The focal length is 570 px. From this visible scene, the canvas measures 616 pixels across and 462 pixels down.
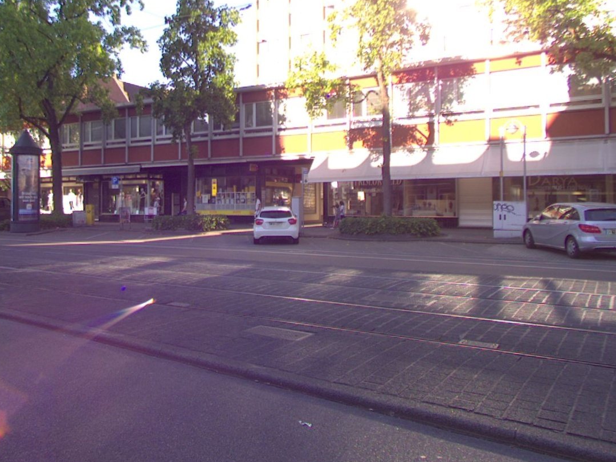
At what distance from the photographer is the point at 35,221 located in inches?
1115

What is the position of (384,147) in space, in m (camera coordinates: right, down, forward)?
(3.26, -3.53, 25.25)

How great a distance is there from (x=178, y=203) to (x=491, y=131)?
23.0 meters

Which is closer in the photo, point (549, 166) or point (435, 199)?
point (549, 166)

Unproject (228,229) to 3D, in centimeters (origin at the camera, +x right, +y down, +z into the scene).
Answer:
(-417, -5, 2943)

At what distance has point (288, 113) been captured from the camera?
105 ft

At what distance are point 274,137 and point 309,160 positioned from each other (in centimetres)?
249

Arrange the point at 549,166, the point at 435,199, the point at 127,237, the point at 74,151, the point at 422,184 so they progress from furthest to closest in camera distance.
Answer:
the point at 74,151, the point at 435,199, the point at 422,184, the point at 127,237, the point at 549,166

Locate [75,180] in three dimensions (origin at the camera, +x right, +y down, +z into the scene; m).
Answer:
(-18.25, -3.76, 42.47)

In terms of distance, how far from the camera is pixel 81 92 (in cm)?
3373

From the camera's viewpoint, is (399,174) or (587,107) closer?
(587,107)

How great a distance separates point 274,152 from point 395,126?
22.8ft

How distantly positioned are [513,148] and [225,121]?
1382 centimetres

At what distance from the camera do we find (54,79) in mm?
32865

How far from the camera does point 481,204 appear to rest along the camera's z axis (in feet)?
97.0

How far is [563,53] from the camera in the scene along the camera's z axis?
25.7 meters

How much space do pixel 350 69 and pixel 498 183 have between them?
956 centimetres

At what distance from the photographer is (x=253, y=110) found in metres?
32.8

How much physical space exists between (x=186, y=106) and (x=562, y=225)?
16.7 m

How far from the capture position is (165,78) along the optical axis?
2735 centimetres

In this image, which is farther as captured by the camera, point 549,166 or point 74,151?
point 74,151

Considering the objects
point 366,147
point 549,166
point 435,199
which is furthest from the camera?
point 435,199

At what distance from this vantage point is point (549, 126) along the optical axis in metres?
26.1
